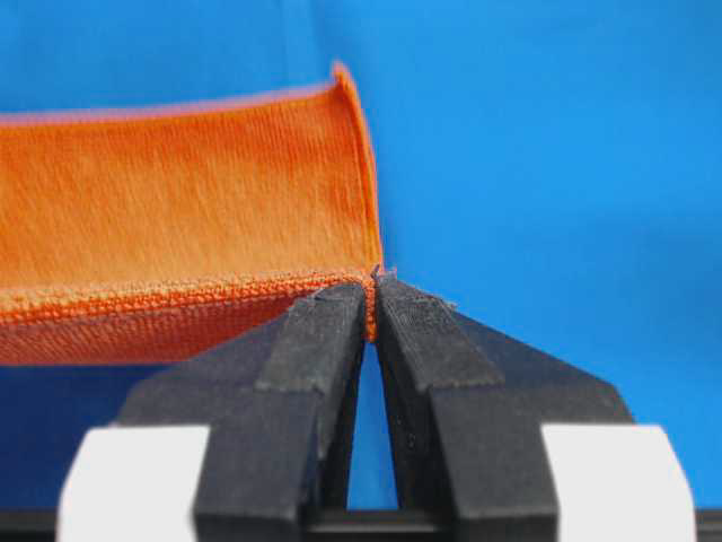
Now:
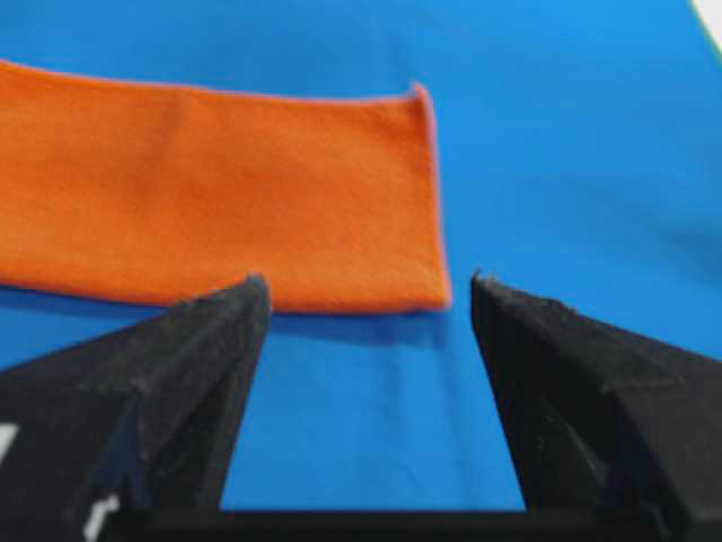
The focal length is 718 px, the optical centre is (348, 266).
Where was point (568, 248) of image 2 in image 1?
[621, 363]
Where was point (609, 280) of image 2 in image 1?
[694, 418]
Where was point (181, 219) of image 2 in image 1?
out of view
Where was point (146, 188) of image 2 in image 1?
out of view
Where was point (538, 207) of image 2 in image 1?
[568, 282]
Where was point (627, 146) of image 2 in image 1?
[713, 126]
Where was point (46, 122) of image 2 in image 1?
out of view
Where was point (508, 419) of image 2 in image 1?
on the gripper
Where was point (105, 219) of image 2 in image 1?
out of view
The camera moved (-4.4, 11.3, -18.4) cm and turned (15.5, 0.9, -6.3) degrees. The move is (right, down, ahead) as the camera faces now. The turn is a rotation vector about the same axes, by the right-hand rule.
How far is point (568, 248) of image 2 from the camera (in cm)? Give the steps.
Match in image 1: (621, 363)
Lens distortion: small
With the camera's turn undone = (621, 363) rotated by (-15.5, -0.9, 6.3) degrees = (606, 604)
Parallax in y = 604 - 248 = 356 px
Pixels from centre = 604 - 266 = 338 px
Depth = (focal length * move down - pixels from centre * move ahead) / parallax = (718 * 11.3 - 338 * (-18.4)) / 356 = (8113.4 - (-6219.2)) / 356 = 14332.6 / 356 = 40.3 cm
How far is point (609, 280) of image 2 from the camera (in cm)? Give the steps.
Match in image 1: (694, 418)
Lens distortion: small
With the camera's turn undone = (694, 418) rotated by (-15.5, -0.9, 6.3) degrees = (685, 679)
Parallax in y = 679 - 280 = 399 px
Pixels from centre = 679 - 266 = 413 px
Depth = (focal length * move down - pixels from centre * move ahead) / parallax = (718 * 11.3 - 413 * (-18.4)) / 399 = (8113.4 - (-7599.2)) / 399 = 15712.6 / 399 = 39.4 cm
